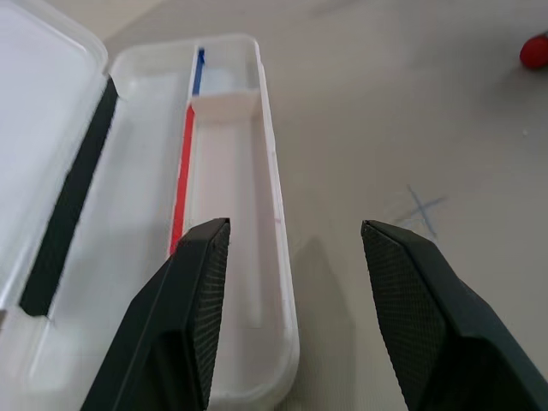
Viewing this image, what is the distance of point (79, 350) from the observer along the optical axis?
0.112 m

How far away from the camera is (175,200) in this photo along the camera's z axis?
0.136 meters

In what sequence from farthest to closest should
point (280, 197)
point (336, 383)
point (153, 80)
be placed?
point (153, 80)
point (280, 197)
point (336, 383)

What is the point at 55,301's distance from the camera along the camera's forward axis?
0.405ft

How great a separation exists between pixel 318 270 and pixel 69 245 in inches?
3.97

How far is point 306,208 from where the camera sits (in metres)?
0.133

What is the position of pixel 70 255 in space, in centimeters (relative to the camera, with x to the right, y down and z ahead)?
(-8.2, 1.9, 13.4)

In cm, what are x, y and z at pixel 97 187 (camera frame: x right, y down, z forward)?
(-8.2, -1.0, 15.5)

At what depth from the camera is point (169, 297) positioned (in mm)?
63

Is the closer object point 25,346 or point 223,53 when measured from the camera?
point 25,346

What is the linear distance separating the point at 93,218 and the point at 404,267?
0.128 metres

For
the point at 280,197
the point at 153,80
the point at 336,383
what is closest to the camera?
the point at 336,383

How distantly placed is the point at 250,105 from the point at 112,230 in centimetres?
8.7

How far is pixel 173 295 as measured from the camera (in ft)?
0.208

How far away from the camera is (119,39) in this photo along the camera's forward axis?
0.757 ft

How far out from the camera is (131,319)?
0.062 meters

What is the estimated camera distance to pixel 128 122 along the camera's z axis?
0.600 ft

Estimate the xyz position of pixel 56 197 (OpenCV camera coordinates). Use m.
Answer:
(-0.090, -0.004, 0.137)

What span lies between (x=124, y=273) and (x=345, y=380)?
0.286 feet

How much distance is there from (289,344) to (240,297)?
0.030 metres

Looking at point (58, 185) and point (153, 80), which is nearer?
point (58, 185)

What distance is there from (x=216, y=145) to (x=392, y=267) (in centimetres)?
11.2

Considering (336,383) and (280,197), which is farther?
(280,197)
